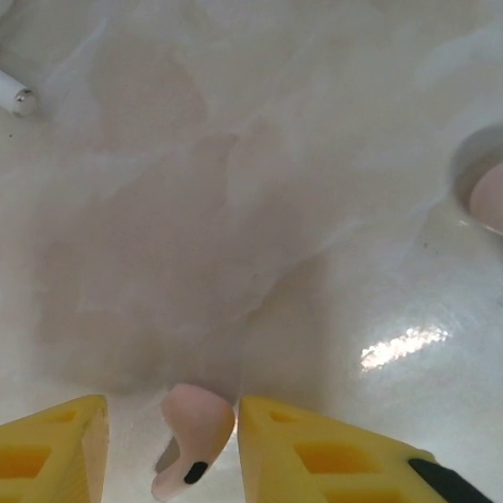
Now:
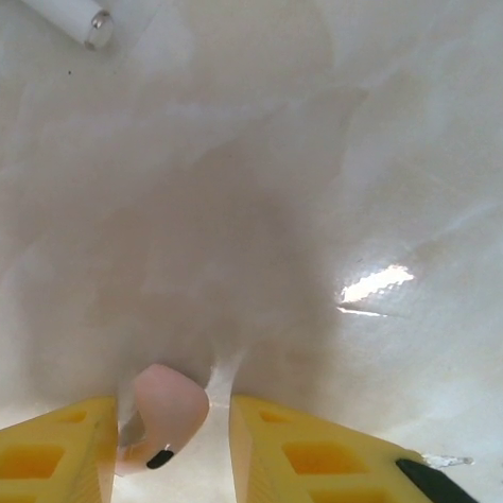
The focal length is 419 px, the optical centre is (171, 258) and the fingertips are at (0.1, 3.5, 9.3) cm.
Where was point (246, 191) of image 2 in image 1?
[152, 220]
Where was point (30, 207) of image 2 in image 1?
out of view
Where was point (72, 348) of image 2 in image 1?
[23, 365]
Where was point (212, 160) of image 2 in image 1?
[122, 197]
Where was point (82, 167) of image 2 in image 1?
[22, 208]
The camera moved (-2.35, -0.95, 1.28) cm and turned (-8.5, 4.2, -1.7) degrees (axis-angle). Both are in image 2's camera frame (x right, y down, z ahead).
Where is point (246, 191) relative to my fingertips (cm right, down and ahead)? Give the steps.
Match in image 1: (152, 220)
Lens distortion: small
Without the rotation = (152, 220) rotated by (8.5, -4.2, 1.7) degrees = (122, 155)
Shift in x = 122 - 246 = -124 px
Pixels from centre = 122 - 171 = -49 px
Depth = (focal length * move right - pixels from centre * move ahead) / shift = (419 * (-2.35) - (-49) * 1.28) / (-124) = (-984.65 - (-62.72)) / (-124) = -921.93 / (-124) = 7.4 cm
Right of the camera = (x - centre x) * depth / focal length = (246 - 171) * 7.4 / 419 = 1.3 cm
Down from the camera = (y - centre y) * depth / focal length = (191 - 258) * 7.4 / 419 = -1.2 cm
Offset = (right, down, depth) - fingertips = (1.3, -1.2, 7.4) - (0.1, 3.5, 9.3) = (1.2, -4.7, -1.9) cm
Between the fingers? no
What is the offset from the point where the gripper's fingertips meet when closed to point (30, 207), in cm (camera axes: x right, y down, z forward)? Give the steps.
Match in image 1: out of view, so can't triangulate
Estimated depth ~ 8.0 cm
Right of the camera = (x - centre x) * depth / focal length = (30 - 171) * 8.0 / 419 = -2.7 cm
Down from the camera = (y - centre y) * depth / focal length = (207 - 258) * 8.0 / 419 = -1.0 cm
Offset = (right, down, depth) - fingertips = (-2.7, -1.0, 8.0) - (0.1, 3.5, 9.3) = (-2.8, -4.5, -1.3) cm
Between the fingers? no
